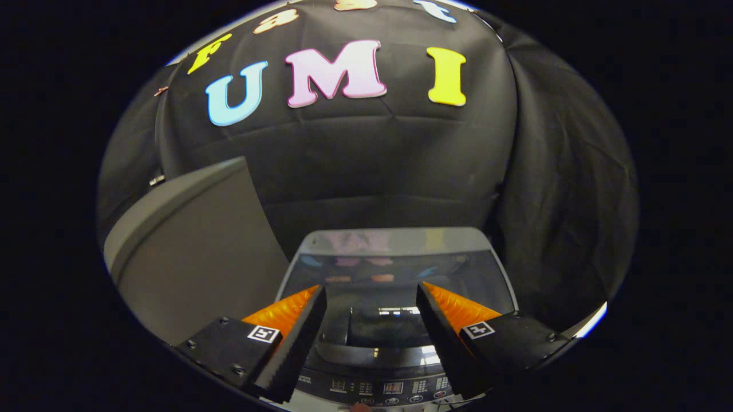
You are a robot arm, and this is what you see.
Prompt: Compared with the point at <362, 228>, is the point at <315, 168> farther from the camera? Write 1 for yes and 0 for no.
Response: 0

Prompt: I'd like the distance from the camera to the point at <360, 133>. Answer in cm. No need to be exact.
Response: 61

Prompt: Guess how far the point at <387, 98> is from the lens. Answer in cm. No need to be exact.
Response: 53

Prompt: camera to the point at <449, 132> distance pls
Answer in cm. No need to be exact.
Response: 60

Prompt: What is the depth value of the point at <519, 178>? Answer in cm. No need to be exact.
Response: 60

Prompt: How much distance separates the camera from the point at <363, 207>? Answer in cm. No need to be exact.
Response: 78

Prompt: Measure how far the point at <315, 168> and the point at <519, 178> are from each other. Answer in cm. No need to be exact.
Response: 86

